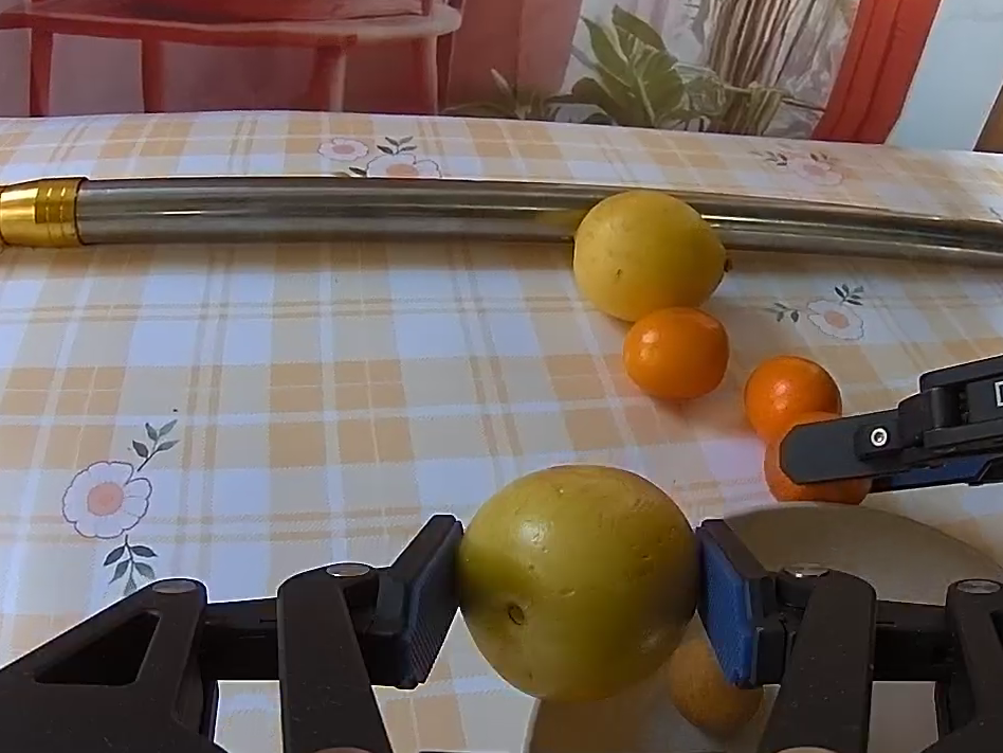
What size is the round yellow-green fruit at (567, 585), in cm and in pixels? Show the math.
Actual size ≈ 3.9 cm
Edges: (461, 597), (698, 571)
Size in the image = √((698 - 461)² + (597 - 571)²) = 238 px
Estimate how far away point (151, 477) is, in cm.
22.8
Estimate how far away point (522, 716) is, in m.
0.20
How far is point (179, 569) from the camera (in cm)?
20.7
